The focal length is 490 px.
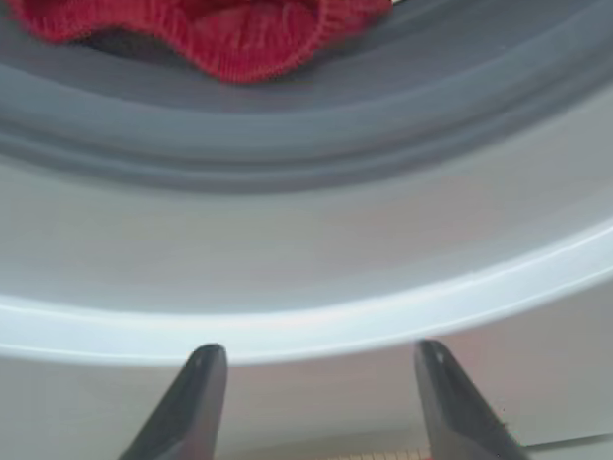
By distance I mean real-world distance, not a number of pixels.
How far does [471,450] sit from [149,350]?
0.145m

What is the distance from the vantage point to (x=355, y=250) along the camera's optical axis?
0.593 ft

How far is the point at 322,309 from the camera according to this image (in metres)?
0.195

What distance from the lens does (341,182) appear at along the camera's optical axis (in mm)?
158

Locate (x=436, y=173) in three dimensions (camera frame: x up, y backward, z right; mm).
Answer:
(18, -161, 42)

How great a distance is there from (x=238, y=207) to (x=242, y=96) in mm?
33

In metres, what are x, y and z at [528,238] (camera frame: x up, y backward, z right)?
(-0.004, -0.185, 0.085)

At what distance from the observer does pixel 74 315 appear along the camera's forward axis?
178 millimetres

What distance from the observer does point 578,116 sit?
15.4cm

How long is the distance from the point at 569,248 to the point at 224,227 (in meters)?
0.129

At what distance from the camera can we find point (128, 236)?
0.528ft

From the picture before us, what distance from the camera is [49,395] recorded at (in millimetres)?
188

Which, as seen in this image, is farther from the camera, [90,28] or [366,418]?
[366,418]

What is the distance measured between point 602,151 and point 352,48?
90mm

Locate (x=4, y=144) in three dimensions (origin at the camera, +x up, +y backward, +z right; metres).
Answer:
(0.022, -0.132, -0.079)

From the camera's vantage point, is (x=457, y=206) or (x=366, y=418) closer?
(x=457, y=206)

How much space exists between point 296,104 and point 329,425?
0.164 metres

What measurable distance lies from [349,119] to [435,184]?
41 mm

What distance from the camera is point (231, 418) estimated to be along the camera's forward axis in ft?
0.720

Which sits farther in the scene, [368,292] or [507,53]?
[368,292]

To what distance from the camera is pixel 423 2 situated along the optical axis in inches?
6.20
